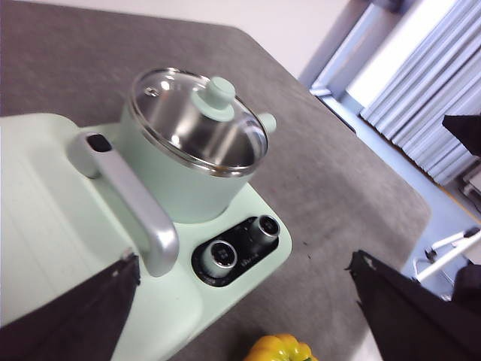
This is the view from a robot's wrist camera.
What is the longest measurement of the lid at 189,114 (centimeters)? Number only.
15.2

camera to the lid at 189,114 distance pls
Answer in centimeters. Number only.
33.7

